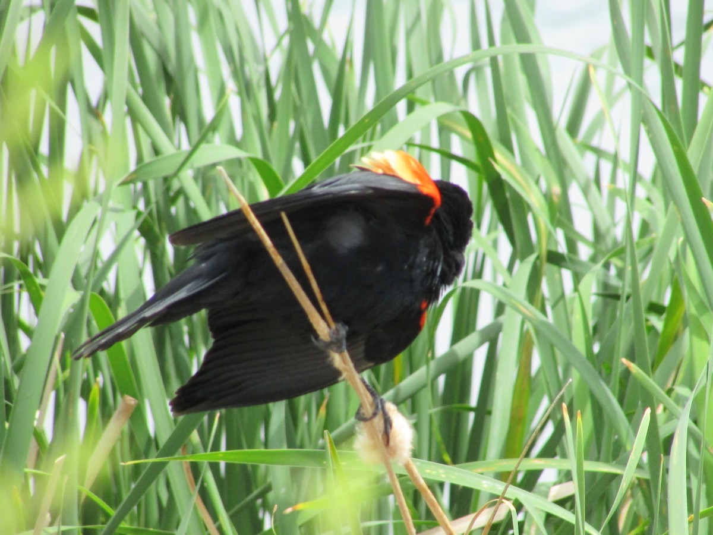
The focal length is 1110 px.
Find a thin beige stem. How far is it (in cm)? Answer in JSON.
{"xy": [309, 271], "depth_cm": 43.9}
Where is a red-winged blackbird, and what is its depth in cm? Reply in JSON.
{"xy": [352, 268], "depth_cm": 53.5}
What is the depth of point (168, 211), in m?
0.605
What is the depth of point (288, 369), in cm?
56.7
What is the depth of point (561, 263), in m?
0.614
